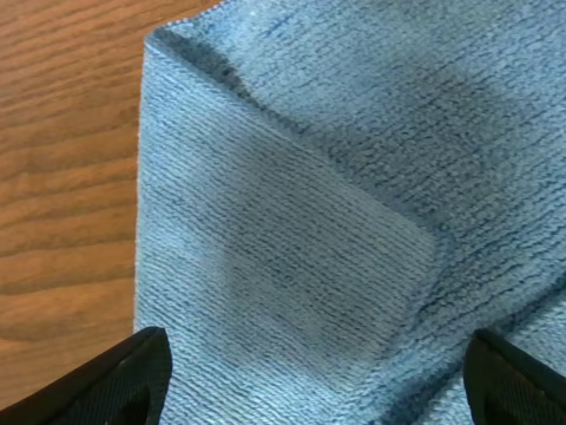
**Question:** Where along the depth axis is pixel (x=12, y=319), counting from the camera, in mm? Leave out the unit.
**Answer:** 167

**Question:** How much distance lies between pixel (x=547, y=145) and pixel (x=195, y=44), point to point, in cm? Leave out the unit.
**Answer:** 13.1

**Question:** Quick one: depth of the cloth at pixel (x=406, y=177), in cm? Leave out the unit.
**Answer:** 13.0

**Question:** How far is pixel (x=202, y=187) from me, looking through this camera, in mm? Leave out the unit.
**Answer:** 137

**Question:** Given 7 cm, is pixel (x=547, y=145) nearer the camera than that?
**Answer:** nope

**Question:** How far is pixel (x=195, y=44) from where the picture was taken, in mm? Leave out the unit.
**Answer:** 148

